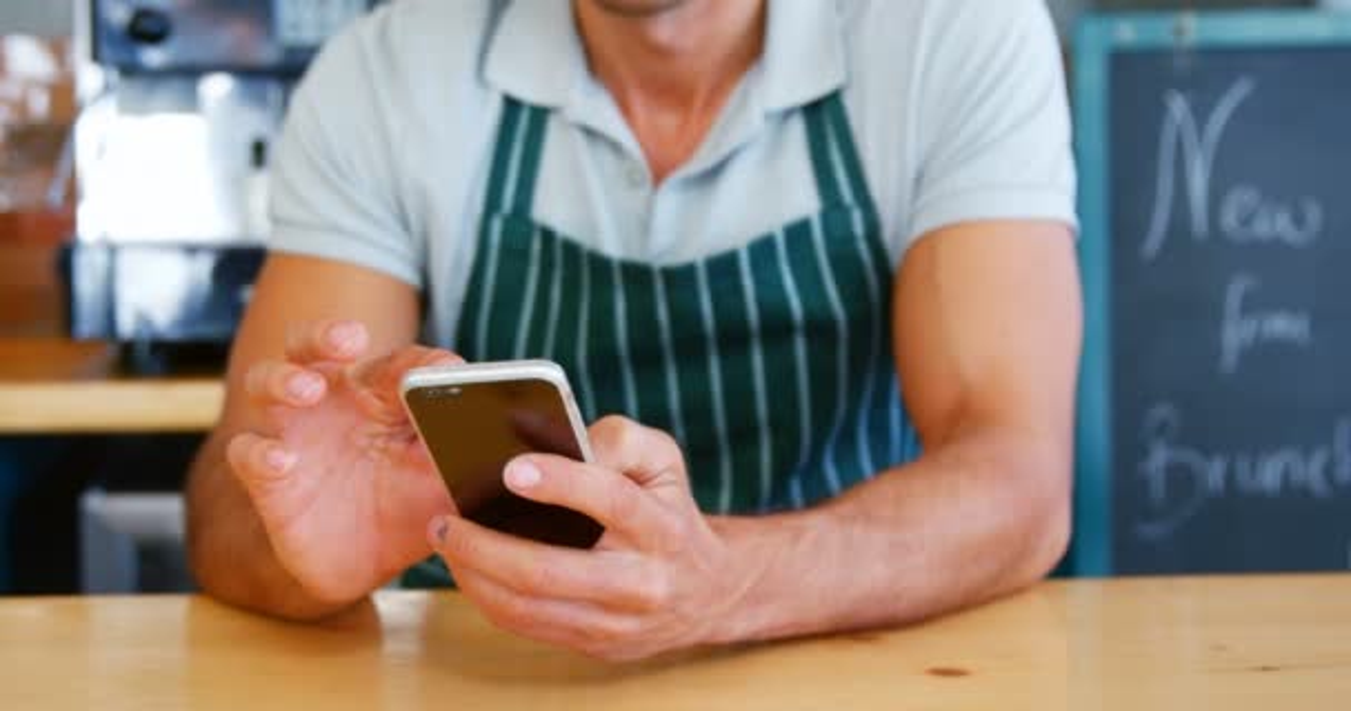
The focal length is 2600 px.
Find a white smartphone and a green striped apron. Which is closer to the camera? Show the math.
White smartphone: at (496, 436), depth ≈ 136.1 cm
Green striped apron: at (712, 329), depth ≈ 197.6 cm
Comparison: 136.1 < 197.6
Closer: white smartphone
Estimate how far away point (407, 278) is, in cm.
198.7
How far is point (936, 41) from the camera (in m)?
1.918
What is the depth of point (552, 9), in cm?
205.8
